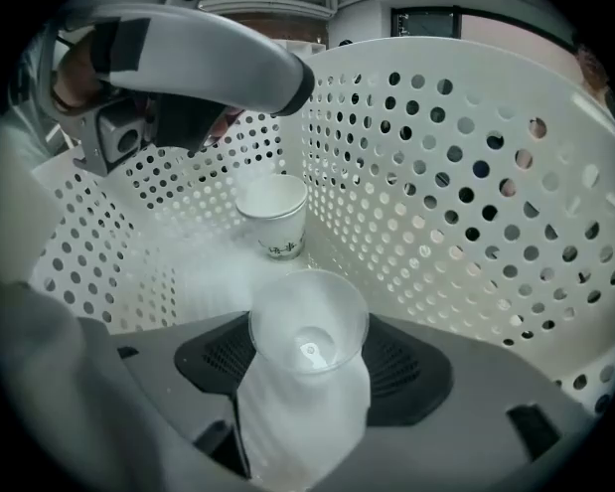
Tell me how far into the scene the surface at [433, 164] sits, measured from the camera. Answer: About 6.4 centimeters.
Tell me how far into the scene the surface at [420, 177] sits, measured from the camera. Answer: About 7.5 centimeters.
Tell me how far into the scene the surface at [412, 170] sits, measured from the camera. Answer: About 7.7 centimeters.
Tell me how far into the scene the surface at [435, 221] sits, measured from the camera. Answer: About 8.0 centimeters.
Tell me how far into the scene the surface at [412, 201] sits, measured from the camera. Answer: About 8.7 centimeters.
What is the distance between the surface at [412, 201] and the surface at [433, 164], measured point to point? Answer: About 2.8 centimeters.
